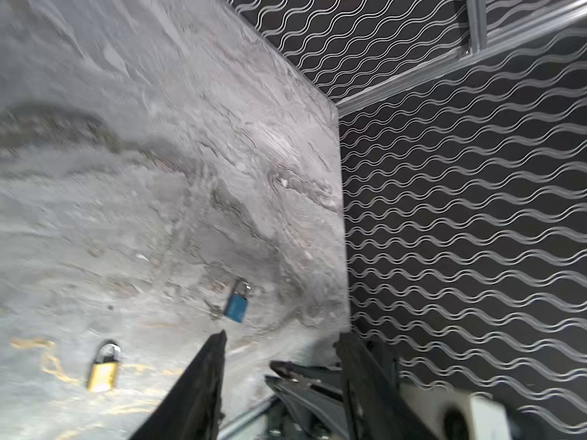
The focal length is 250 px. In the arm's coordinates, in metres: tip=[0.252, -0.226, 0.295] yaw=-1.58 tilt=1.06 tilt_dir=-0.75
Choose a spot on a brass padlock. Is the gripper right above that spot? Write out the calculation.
Brass padlock: at (103, 378)
Going straight down, the gripper lands at: (77, 297)
Error right in the picture ≈ 0.036 m
Error up in the picture ≈ -0.083 m
Picture right, in the arm's axes = (cos(yaw), sin(yaw)) = (cos(-1.58), sin(-1.58)) = (-0.009, -1.000)
Picture up, in the arm's axes = (-sin(yaw), cos(yaw)) = (1.000, -0.009)
Move = error right × picture right + error up × picture up = 0.036 × (-0.009, -1.000) + (-0.083) × (1.000, -0.009) = (-0.083, -0.035) m
New position = tip + move = (0.252, -0.226) + (-0.083, -0.035) = (0.169, -0.261) m
Length of the move = √((-0.083)² + (-0.035)²) = 0.090 m
Lined up (within 0.02 m)? 0.090 ≥ 0.02, so no
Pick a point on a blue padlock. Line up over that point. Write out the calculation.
Blue padlock: at (237, 304)
Going straight down, the gripper lands at: (77, 297)
Error right in the picture ≈ 0.211 m
Error up in the picture ≈ -0.026 m
Picture right, in the arm's axes = (cos(yaw), sin(yaw)) = (cos(-1.58), sin(-1.58)) = (-0.009, -1.000)
Picture up, in the arm's axes = (-sin(yaw), cos(yaw)) = (1.000, -0.009)
Move = error right × picture right + error up × picture up = 0.211 × (-0.009, -1.000) + (-0.026) × (1.000, -0.009) = (-0.028, -0.211) m
New position = tip + move = (0.252, -0.226) + (-0.028, -0.211) = (0.224, -0.437) m
Length of the move = √((-0.028)² + (-0.211)²) = 0.213 m
Lined up before moving (within 0.02 m)? 0.213 ≥ 0.02, so no
